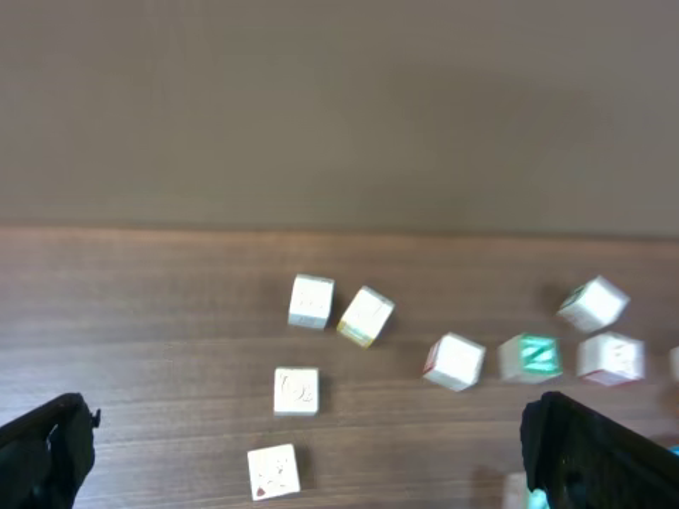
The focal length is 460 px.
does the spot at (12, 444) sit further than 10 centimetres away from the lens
No.
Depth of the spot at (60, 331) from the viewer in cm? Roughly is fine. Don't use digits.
Thirty-four centimetres.
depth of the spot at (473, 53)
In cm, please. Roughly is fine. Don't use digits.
Twenty-five centimetres.
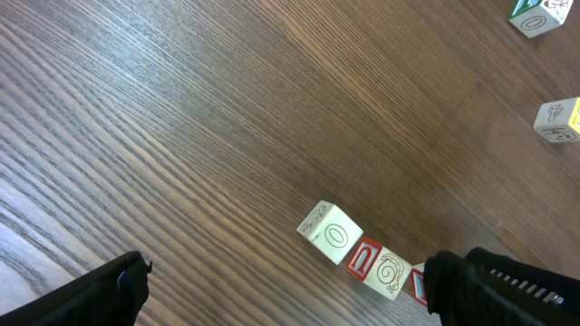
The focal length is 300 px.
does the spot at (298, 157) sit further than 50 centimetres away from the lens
No.
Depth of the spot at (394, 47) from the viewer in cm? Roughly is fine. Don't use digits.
Twenty-five centimetres.
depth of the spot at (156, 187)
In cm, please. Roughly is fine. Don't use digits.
Twenty centimetres.
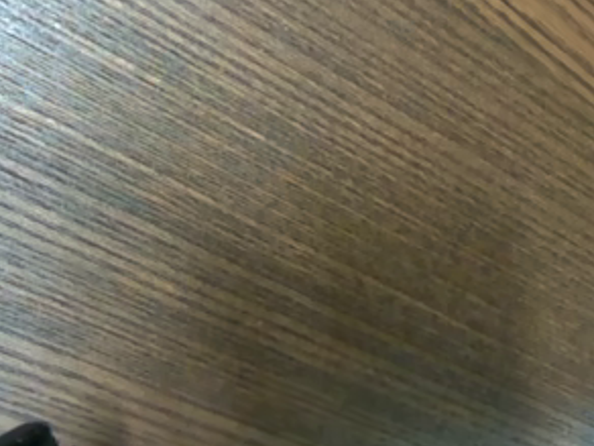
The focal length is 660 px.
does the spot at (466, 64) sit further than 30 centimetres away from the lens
No.
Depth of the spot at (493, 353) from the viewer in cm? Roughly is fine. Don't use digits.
Fourteen centimetres.
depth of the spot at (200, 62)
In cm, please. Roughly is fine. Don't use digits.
Twelve centimetres.
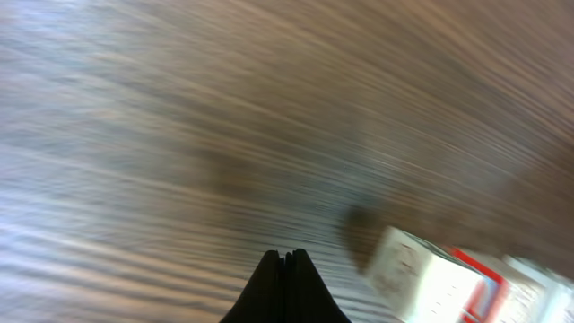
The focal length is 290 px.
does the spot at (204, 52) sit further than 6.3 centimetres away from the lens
Yes.
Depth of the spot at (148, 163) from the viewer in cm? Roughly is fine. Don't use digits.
Ten centimetres.
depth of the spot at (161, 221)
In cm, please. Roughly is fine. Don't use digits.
Ten centimetres.
